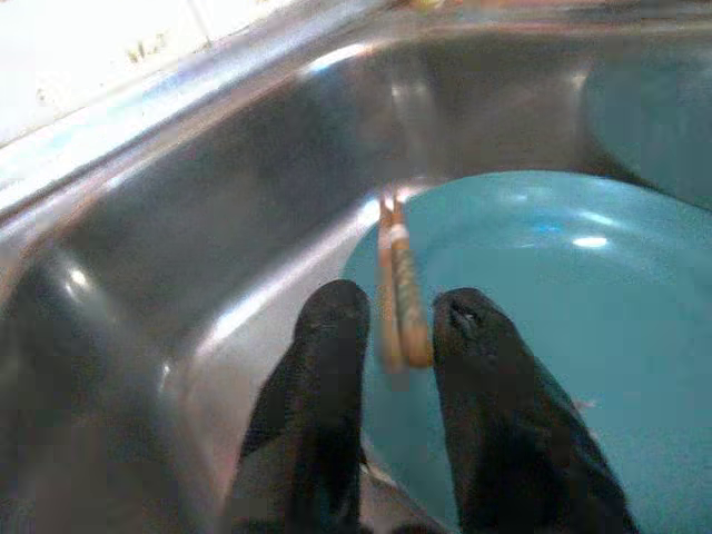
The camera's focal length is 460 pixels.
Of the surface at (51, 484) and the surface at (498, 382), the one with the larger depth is the surface at (51, 484).
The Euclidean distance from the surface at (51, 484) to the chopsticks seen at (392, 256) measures 0.172 metres.
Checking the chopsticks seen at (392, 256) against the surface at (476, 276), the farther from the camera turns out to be the surface at (476, 276).
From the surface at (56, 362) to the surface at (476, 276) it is 0.237 metres.
